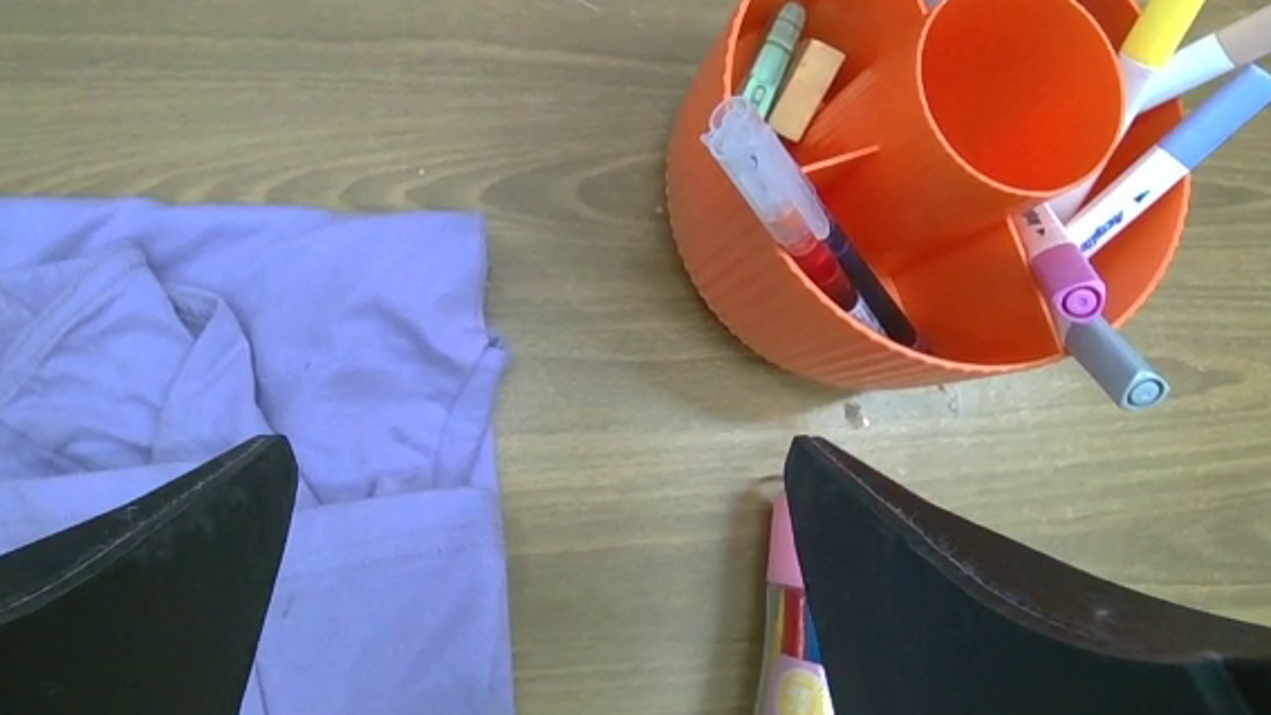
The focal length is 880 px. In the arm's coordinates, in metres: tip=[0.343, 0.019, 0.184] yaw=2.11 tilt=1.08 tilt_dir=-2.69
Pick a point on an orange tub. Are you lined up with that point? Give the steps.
Orange tub: pixel (976, 106)
Going straight down, the gripper lands at: (488, 487)
Gap right in the picture ≈ 0.150 m
Gap up in the picture ≈ 0.121 m
Picture right, in the arm's axes = (cos(yaw), sin(yaw)) = (cos(2.11), sin(2.11)) = (-0.513, 0.858)
Picture up, in the arm's axes = (-sin(yaw), cos(yaw)) = (-0.858, -0.513)
Move = gap right * picture right + gap up * picture up = 0.150 * (-0.513, 0.858) + 0.121 * (-0.858, -0.513) = (-0.181, 0.067) m
New position = tip + move = (0.343, 0.019) + (-0.181, 0.067) = (0.162, 0.086) m
Distance to move = sqrt((-0.181)^2 + 0.067^2) = 0.193 m
Lined up (within 0.02 m)? 0.193 >= 0.02, so no
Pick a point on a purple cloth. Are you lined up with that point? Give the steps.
Purple cloth: pixel (63, 353)
Going straight down, the gripper lands at: (488, 487)
Gap right in the picture ≈ -0.132 m
Gap up in the picture ≈ 0.040 m
Picture right, in the arm's axes = (cos(yaw), sin(yaw)) = (cos(2.11), sin(2.11)) = (-0.513, 0.858)
Picture up, in the arm's axes = (-sin(yaw), cos(yaw)) = (-0.858, -0.513)
Move = gap right * picture right + gap up * picture up = -0.132 * (-0.513, 0.858) + 0.040 * (-0.858, -0.513) = (0.033, -0.134) m
New position = tip + move = (0.343, 0.019) + (0.033, -0.134) = (0.376, -0.115) m
Distance to move = sqrt(0.033^2 + (-0.134)^2) = 0.138 m
Lined up (within 0.02 m)? 0.138 >= 0.02, so no
